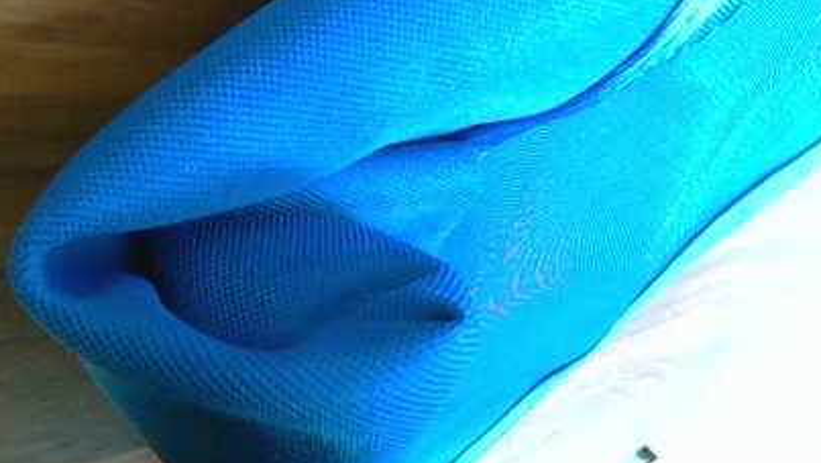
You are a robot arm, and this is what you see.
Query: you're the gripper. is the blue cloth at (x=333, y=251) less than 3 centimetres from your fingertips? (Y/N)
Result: N
